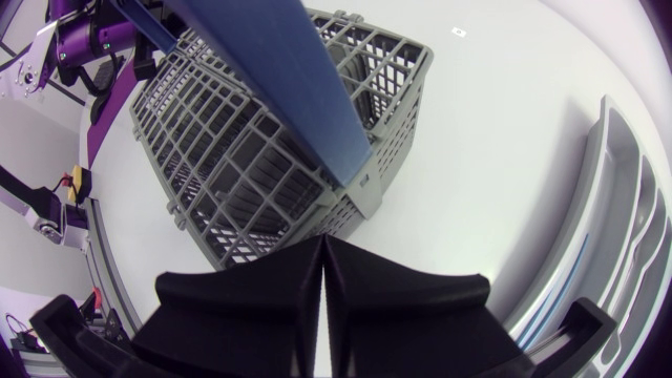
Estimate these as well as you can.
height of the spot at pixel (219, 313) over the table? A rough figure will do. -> ~17 centimetres
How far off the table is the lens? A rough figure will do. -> ~21 centimetres
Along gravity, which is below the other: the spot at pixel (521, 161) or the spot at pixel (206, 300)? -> the spot at pixel (521, 161)
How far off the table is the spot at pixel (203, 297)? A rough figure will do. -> ~17 centimetres
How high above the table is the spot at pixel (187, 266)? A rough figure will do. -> ~0 centimetres
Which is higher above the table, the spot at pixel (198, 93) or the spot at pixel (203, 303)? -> the spot at pixel (203, 303)
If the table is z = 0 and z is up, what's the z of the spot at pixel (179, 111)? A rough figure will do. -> ~12 centimetres
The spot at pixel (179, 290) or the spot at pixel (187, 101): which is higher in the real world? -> the spot at pixel (179, 290)
